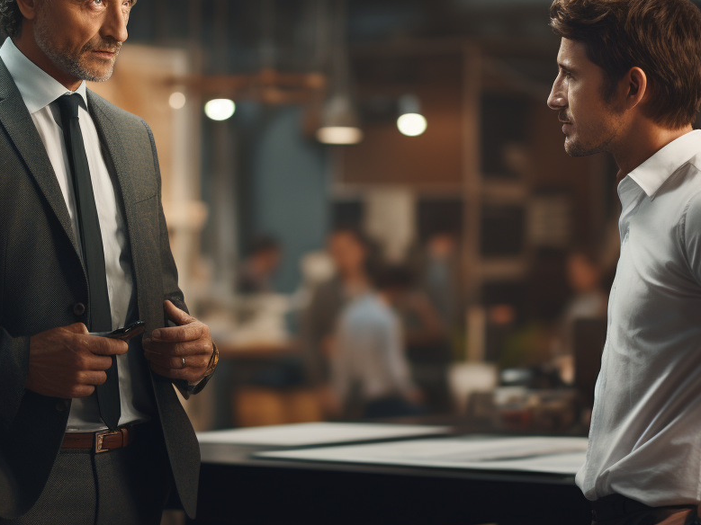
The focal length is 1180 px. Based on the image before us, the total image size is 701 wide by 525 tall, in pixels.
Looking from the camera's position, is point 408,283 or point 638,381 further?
point 408,283

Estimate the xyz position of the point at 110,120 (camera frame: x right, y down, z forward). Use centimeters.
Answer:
(-39, -23, 193)

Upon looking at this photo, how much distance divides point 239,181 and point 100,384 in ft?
33.9

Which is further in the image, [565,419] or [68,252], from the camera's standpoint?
[565,419]

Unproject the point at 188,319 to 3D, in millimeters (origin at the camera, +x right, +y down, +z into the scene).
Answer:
(-255, 90, 1865)

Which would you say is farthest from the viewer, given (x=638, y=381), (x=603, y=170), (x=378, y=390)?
(x=603, y=170)

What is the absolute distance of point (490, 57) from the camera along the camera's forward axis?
10.1 metres

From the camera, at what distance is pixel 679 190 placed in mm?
1548

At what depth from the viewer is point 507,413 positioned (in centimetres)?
330

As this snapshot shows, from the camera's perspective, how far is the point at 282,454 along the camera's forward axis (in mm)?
2541

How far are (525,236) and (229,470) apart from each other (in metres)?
8.01

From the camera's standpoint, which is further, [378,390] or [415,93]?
[415,93]

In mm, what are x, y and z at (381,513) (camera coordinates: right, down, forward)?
(60, 482, 2274)

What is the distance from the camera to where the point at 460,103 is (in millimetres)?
10182

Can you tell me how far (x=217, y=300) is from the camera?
10092mm

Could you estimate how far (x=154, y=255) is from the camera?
1894 millimetres

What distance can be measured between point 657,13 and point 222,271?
10.1 metres

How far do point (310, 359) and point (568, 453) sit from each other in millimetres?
6234

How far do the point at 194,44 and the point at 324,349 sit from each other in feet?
12.6

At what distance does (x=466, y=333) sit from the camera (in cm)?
958

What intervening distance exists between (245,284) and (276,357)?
1.85m

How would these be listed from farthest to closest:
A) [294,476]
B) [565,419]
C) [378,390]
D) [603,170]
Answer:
[603,170] > [378,390] > [565,419] > [294,476]

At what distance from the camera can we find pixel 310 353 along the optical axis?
8.68 metres
